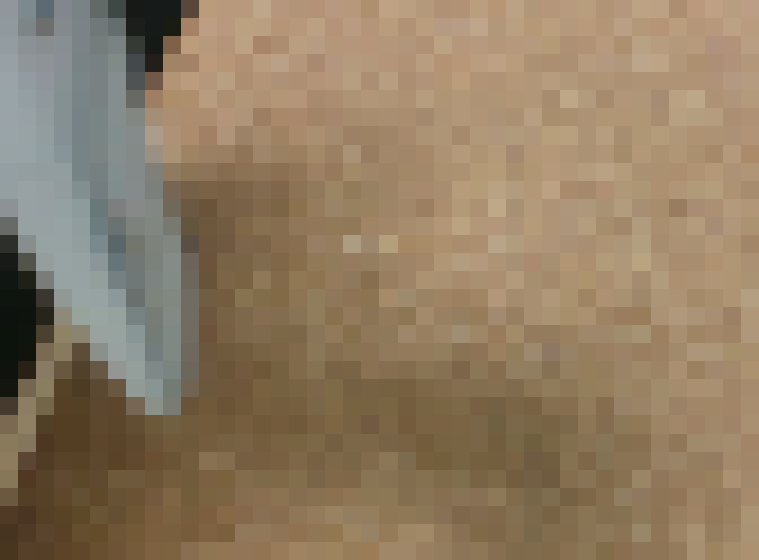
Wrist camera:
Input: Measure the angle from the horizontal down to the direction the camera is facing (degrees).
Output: 45 deg
